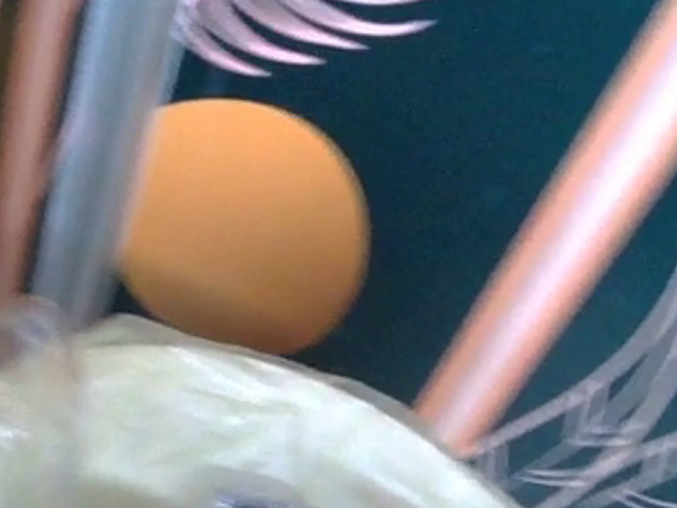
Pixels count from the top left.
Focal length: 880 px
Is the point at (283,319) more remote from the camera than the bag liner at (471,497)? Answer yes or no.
yes

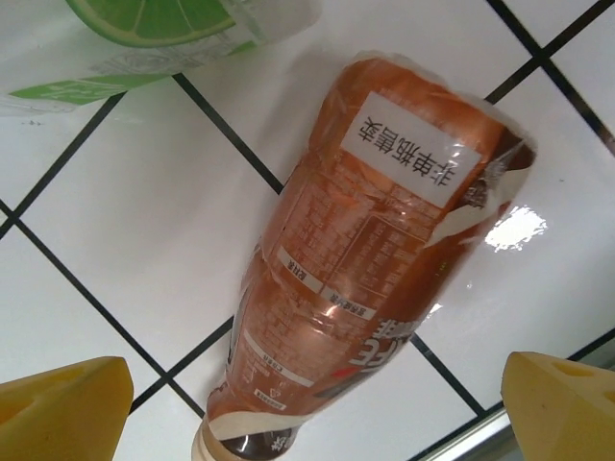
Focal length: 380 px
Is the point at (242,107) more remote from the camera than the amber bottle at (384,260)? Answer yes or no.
yes

